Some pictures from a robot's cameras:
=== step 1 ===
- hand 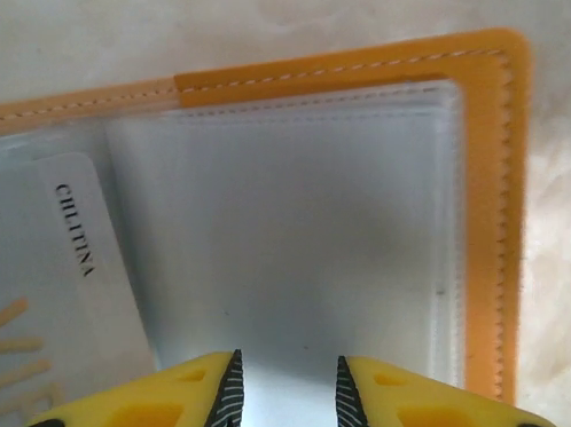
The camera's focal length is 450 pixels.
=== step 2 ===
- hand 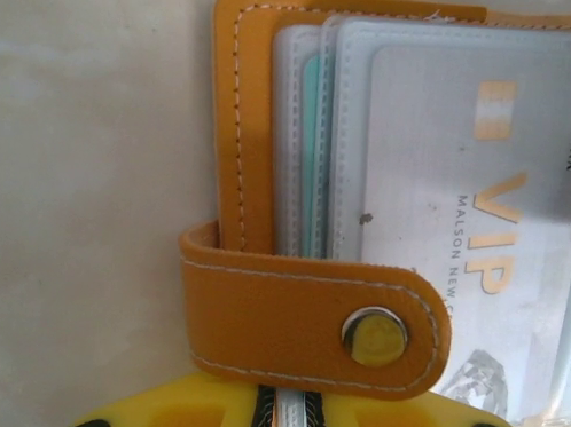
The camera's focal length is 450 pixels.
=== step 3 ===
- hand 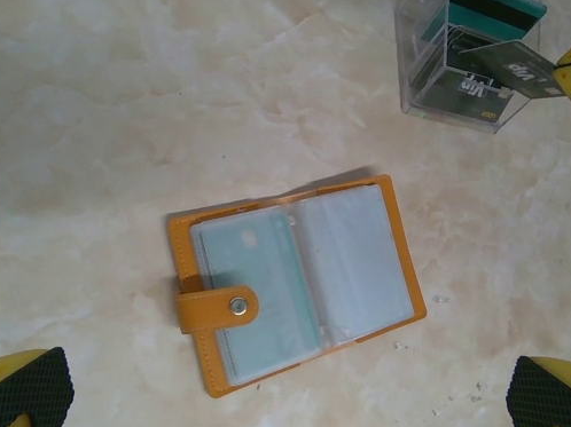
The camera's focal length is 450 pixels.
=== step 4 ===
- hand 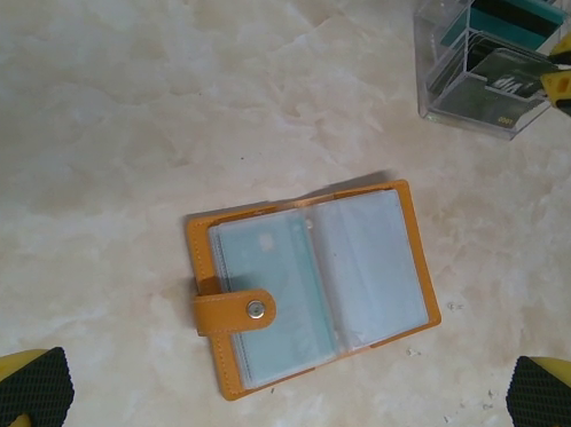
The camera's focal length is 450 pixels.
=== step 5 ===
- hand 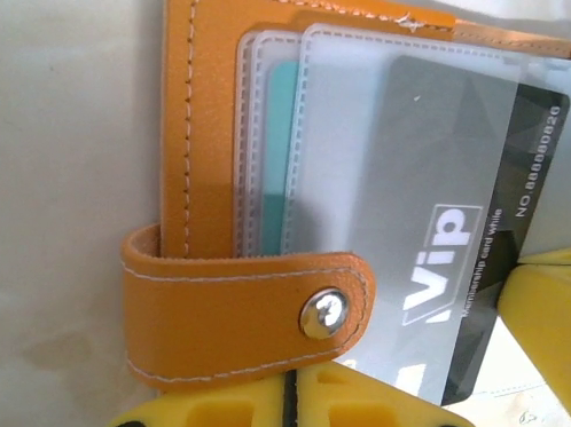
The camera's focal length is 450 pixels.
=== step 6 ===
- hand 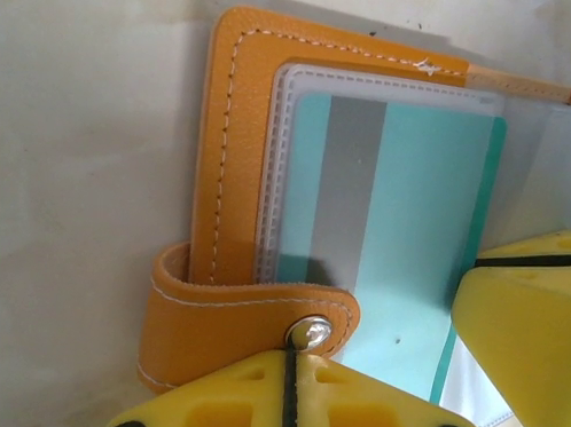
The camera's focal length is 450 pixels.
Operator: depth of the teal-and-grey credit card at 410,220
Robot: approximately 0.101 metres
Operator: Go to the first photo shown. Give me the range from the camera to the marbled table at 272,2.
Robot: approximately 0.107 metres
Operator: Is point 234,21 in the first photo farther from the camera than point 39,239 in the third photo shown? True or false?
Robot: false
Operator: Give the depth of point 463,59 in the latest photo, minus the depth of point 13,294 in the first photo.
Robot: 0.026 metres
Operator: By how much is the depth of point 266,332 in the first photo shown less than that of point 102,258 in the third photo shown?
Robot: 0.135 metres
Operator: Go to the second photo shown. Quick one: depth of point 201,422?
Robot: approximately 0.071 metres
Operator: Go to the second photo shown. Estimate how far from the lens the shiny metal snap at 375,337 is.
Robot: approximately 0.066 metres
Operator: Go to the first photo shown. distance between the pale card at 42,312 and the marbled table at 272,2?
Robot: approximately 0.084 metres
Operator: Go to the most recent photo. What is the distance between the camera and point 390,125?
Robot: approximately 0.092 metres
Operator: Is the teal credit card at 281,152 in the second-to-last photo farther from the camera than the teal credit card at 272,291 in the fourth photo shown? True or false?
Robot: false
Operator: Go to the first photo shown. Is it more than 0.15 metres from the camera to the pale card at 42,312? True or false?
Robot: false
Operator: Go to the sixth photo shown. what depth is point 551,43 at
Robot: approximately 0.120 metres
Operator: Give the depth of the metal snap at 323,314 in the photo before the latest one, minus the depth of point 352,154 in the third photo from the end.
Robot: -0.247 metres
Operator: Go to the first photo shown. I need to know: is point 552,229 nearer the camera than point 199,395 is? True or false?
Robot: false
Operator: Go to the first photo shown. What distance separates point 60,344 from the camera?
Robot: approximately 0.087 metres
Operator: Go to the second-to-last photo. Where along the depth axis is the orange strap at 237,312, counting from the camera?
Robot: approximately 0.069 metres
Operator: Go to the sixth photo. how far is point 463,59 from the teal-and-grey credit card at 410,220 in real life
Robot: approximately 0.041 metres
